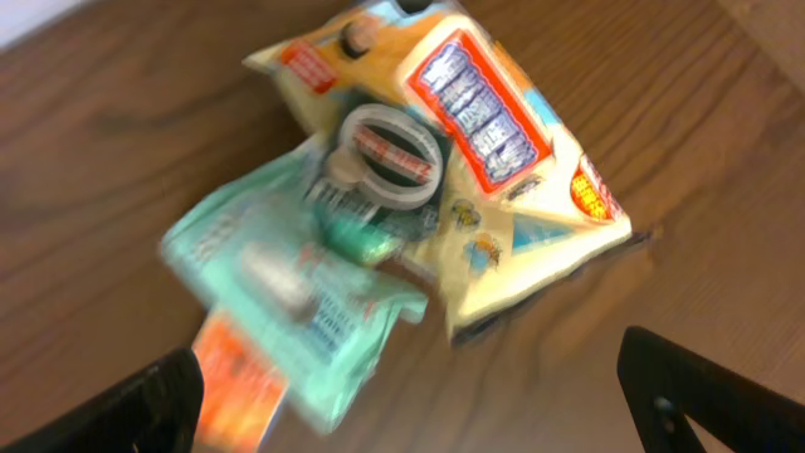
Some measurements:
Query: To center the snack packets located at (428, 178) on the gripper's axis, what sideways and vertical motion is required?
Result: Right 14 mm / up 6 mm.
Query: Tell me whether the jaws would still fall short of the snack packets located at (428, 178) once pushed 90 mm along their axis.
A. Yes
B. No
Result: A
